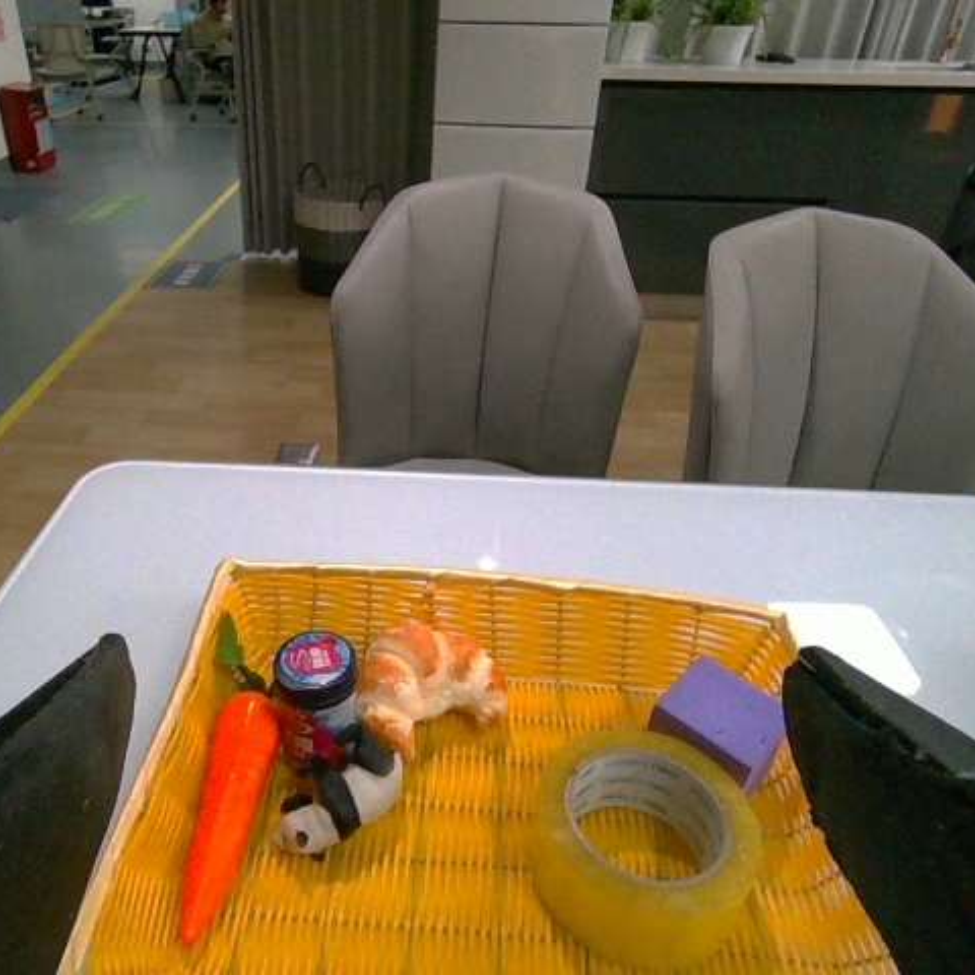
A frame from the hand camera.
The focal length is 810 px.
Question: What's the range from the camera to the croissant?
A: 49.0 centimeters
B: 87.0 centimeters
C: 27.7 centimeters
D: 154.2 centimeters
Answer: A

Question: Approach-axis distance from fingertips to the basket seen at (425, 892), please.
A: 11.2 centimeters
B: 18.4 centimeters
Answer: B

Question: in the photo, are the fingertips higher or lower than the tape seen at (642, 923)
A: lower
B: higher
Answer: B

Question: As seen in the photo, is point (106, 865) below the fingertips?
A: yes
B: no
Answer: A

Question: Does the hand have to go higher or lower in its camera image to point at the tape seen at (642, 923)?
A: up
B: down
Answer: B

